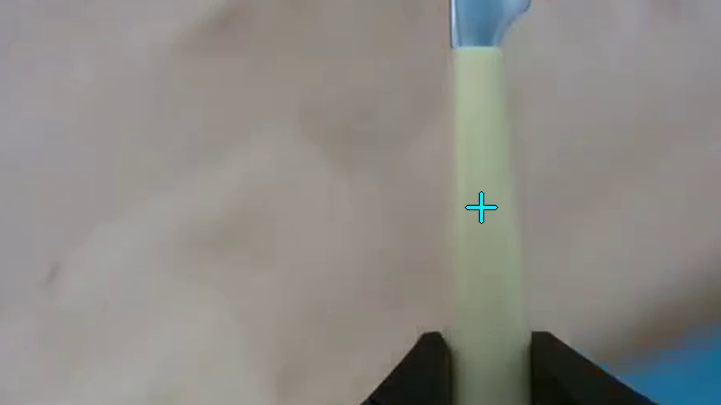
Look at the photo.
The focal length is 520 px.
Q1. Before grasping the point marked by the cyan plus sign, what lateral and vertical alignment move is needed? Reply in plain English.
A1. Move the gripper 0.1 cm left and 3.0 cm up.

